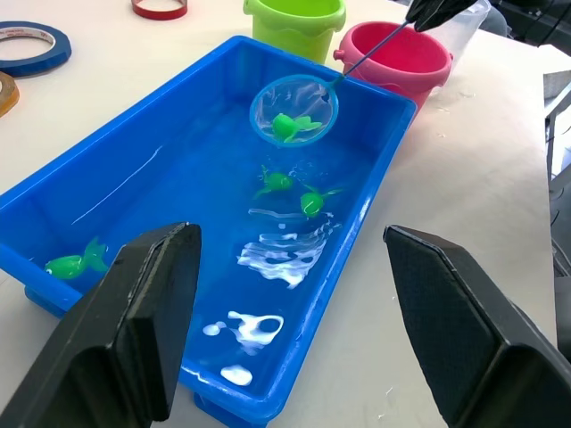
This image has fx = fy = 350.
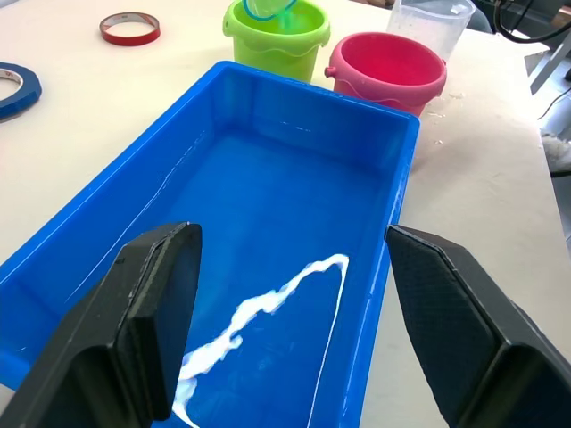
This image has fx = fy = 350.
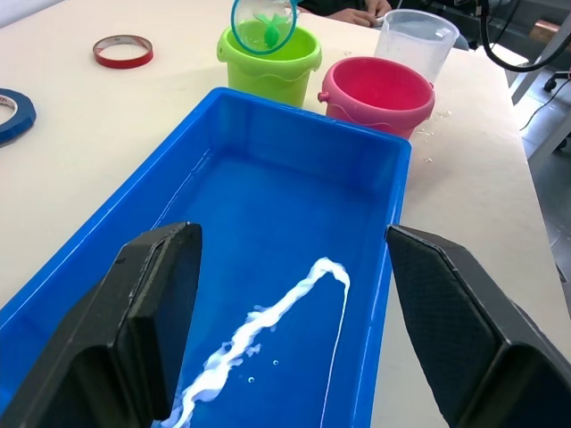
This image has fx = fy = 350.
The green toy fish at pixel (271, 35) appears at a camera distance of 14.4 in.
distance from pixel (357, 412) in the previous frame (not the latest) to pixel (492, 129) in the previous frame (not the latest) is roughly 16.7 in
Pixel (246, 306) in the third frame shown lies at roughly 9.5 in from the camera.
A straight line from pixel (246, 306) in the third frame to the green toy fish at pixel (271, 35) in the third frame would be 11.1 in long.
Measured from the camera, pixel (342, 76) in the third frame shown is 14.7 in away.
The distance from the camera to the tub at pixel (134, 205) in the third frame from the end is 10.3 in.
